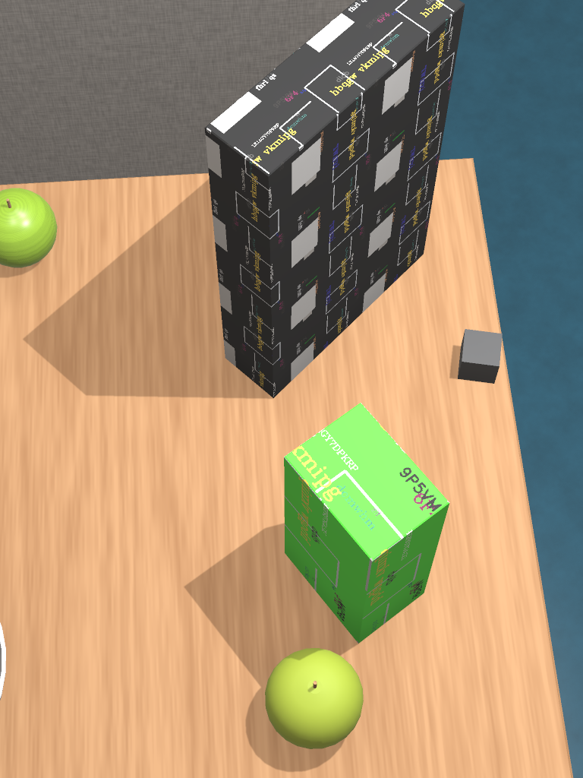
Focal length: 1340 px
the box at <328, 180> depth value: 0.88m
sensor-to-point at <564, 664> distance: 1.94m
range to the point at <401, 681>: 0.97m
